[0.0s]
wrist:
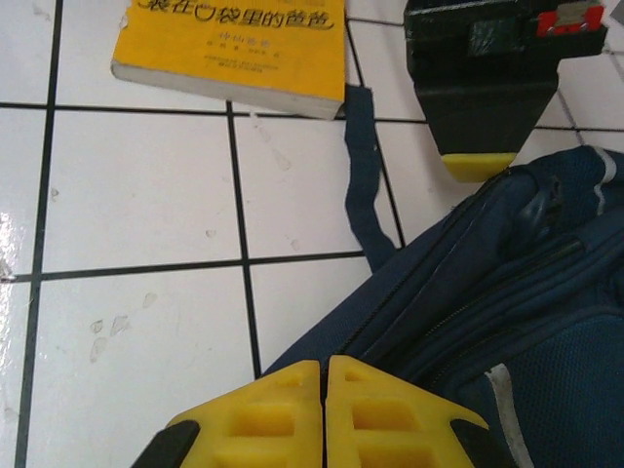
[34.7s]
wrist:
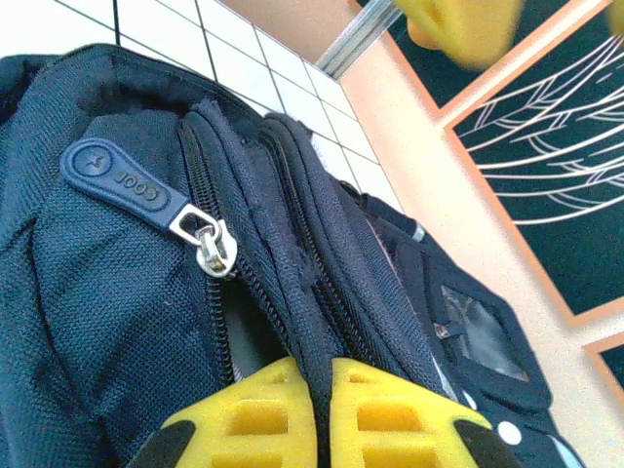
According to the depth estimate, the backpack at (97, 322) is eight centimetres from the camera.
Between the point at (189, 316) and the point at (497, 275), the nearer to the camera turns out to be the point at (189, 316).
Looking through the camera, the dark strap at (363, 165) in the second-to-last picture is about twenty-six centimetres away.
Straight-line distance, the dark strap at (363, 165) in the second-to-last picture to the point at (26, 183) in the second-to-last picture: nineteen centimetres.
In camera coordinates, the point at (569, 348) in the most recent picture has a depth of forty-three centimetres.
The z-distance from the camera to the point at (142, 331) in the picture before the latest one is nineteen centimetres.
